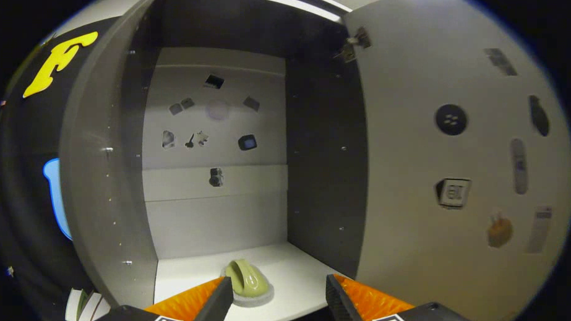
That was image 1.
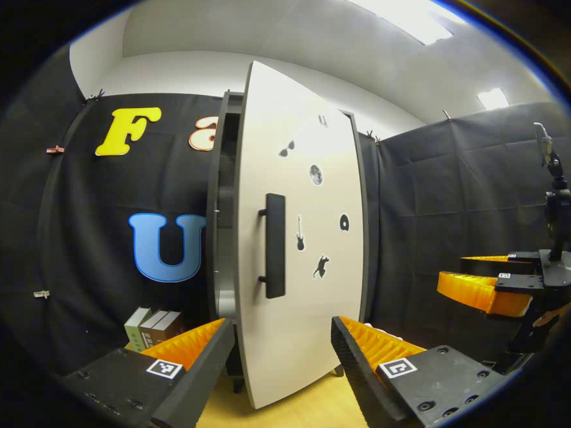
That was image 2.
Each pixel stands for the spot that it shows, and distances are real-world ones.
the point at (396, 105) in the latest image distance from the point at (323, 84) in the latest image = 1168 mm
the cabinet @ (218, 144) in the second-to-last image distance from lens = 444 mm
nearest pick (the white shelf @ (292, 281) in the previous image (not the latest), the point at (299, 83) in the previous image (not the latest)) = the white shelf @ (292, 281) in the previous image (not the latest)
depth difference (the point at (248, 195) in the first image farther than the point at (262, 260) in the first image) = 76 mm
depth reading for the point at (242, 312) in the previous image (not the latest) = 211 mm
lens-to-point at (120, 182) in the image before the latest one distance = 203 mm
